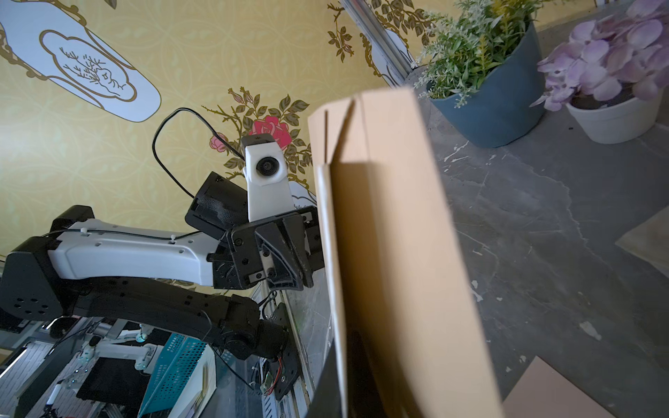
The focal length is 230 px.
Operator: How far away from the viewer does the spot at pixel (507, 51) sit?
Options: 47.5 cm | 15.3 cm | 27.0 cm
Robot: 27.0 cm
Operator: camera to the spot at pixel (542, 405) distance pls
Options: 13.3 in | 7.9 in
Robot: 7.9 in
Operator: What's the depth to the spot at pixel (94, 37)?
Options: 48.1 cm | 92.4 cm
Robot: 48.1 cm
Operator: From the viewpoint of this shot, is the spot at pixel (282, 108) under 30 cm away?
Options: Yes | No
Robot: No
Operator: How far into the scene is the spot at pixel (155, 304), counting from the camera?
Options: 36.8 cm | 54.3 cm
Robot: 36.8 cm
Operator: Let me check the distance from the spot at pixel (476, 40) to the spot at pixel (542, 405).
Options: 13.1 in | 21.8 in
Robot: 13.1 in
